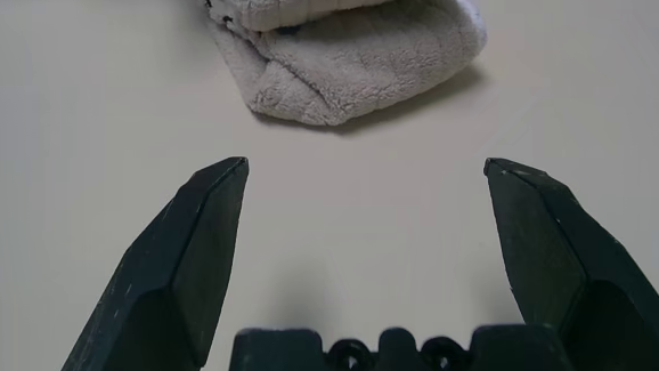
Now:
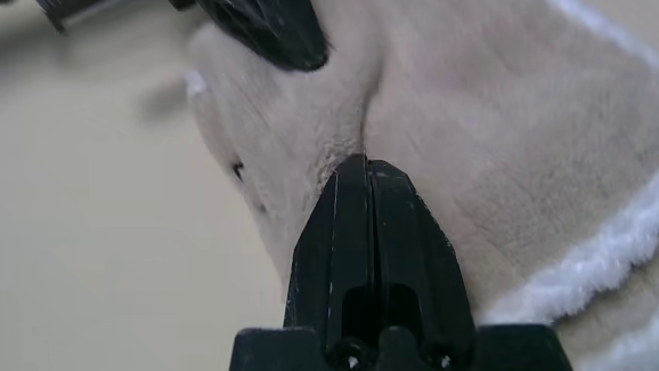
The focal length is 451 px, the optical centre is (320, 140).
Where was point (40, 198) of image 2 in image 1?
[58, 11]
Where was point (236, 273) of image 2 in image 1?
[197, 58]
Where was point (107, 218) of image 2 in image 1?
[109, 26]
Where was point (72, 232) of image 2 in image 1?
[84, 31]
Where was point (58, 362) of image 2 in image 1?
[84, 90]
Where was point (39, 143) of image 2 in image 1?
out of view
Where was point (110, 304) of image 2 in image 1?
[115, 66]
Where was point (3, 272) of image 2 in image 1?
[38, 47]
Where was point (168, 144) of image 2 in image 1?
out of view
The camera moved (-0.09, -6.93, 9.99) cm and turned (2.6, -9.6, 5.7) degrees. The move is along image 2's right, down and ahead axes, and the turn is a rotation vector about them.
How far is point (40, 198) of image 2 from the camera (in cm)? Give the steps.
In image 1: (58, 11)
Lens distortion: small
Corrected for the turn = (58, 11) rotated by (-2.6, 9.6, -5.7) degrees = (144, 63)
Parallax in y = 63 - 198 = -135 px
Pixels from centre = 63 - 140 = -77 px
Depth = (focal length · move down - pixels from centre · move ahead) / parallax = (451 · (-6.93) - (-77) · 9.99) / (-135) = (-3125.43 - (-769.23)) / (-135) = -2356.2 / (-135) = 17.5 cm
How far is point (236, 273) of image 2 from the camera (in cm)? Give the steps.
In image 1: (197, 58)
Lens distortion: small
Corrected for the turn = (197, 58) rotated by (-2.6, 9.6, -5.7) degrees = (270, 90)
Parallax in y = 90 - 273 = -183 px
Pixels from centre = 90 - 140 = -50 px
Depth = (focal length · move down - pixels from centre · move ahead) / parallax = (451 · (-6.93) - (-50) · 9.99) / (-183) = (-3125.43 - (-499.5)) / (-183) = -2625.93 / (-183) = 14.3 cm
